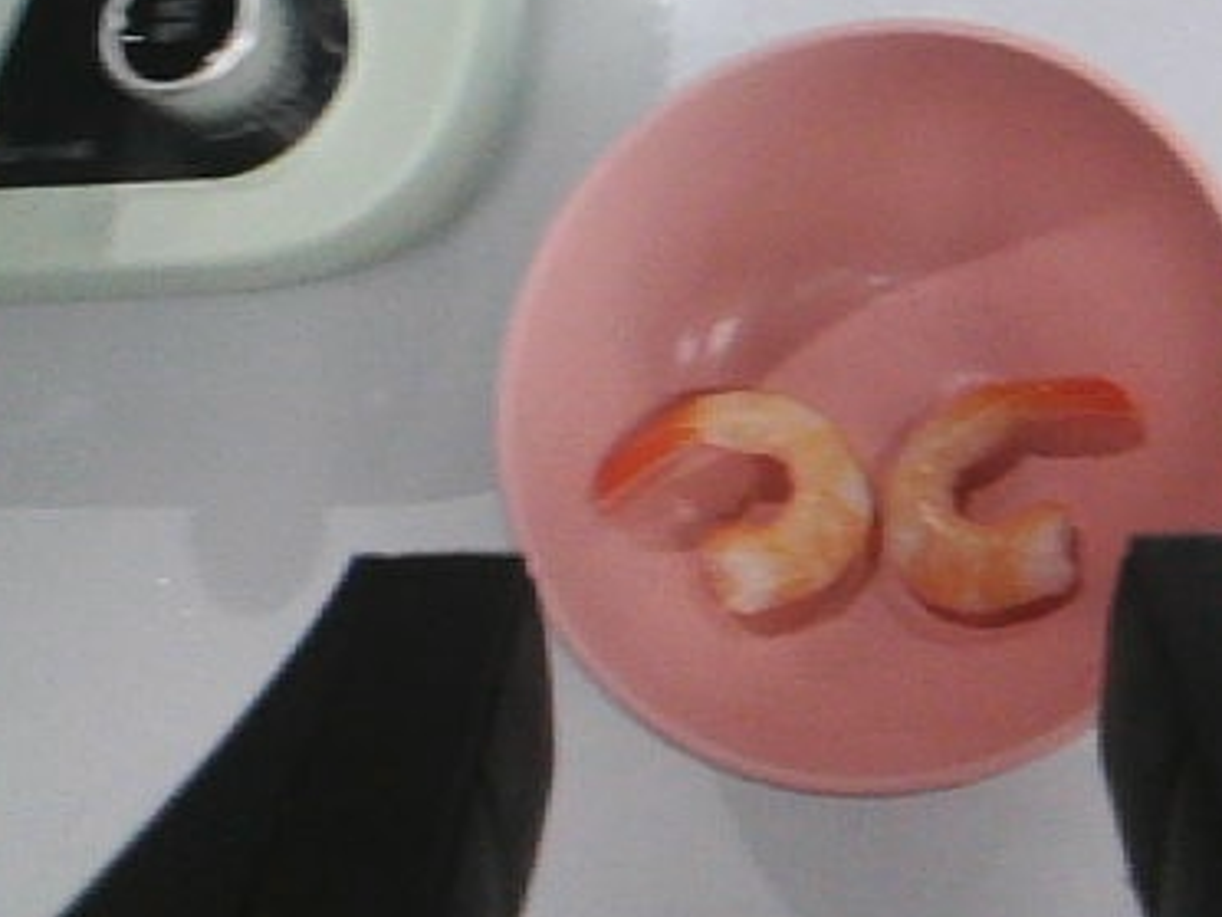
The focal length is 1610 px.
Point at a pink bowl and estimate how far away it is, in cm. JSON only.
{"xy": [885, 215], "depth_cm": 32.0}
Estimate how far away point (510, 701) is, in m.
0.095
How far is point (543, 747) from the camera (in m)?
0.107
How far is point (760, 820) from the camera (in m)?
0.314
